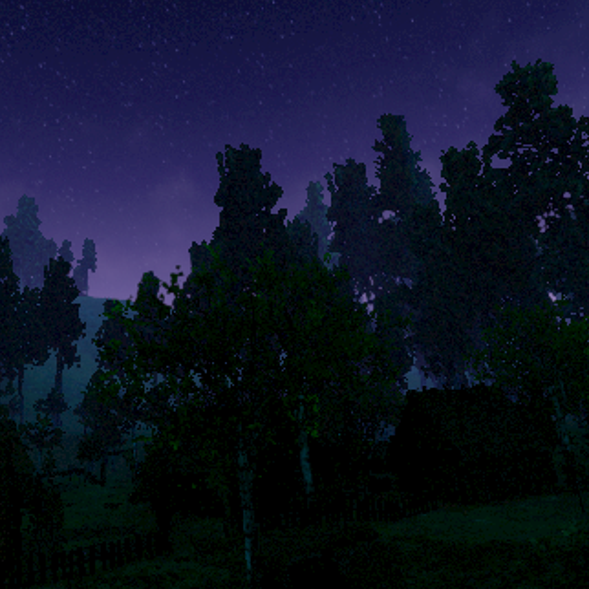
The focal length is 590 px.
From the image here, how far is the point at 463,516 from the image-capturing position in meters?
42.5

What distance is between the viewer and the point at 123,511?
50.9 m

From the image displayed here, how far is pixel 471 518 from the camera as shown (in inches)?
1648

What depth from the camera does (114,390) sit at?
1527 centimetres

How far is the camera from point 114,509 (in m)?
51.7

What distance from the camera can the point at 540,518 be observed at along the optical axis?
4113 cm

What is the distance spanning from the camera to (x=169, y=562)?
29234mm
